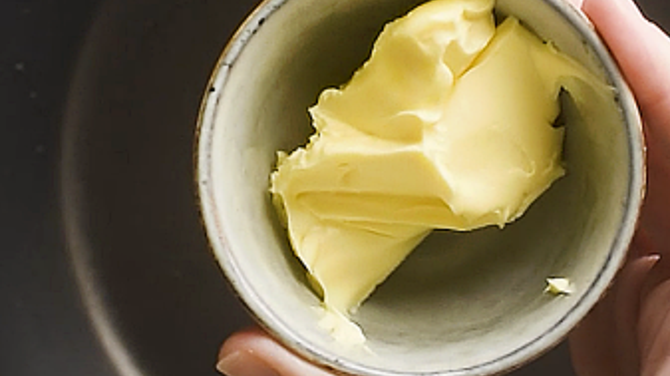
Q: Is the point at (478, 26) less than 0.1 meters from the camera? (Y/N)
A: N
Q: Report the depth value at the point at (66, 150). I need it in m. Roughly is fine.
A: It's roughly 0.46 meters from the lens.
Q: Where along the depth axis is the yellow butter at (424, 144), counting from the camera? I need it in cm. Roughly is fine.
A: The yellow butter at (424, 144) sits about 33 centimeters away.
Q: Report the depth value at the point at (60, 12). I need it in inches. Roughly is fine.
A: Roughly 17 inches from the viewpoint.
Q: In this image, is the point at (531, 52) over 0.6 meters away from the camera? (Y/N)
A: N
